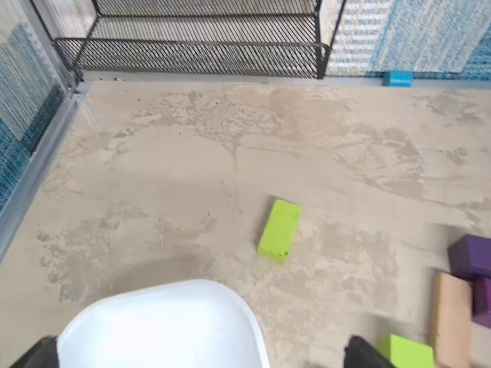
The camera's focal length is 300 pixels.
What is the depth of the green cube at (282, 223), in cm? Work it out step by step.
True span ≈ 6.1 cm
Edges: (269, 257), (290, 203)
Apparent span = √((290 − 269)² + (257 − 203)²) = 58 px
Depth = focal length × true span / apparent span = 300 × 6.1 / 58 = 31.6 cm
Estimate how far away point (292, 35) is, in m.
0.423
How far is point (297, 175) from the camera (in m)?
0.358
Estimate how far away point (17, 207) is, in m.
0.401
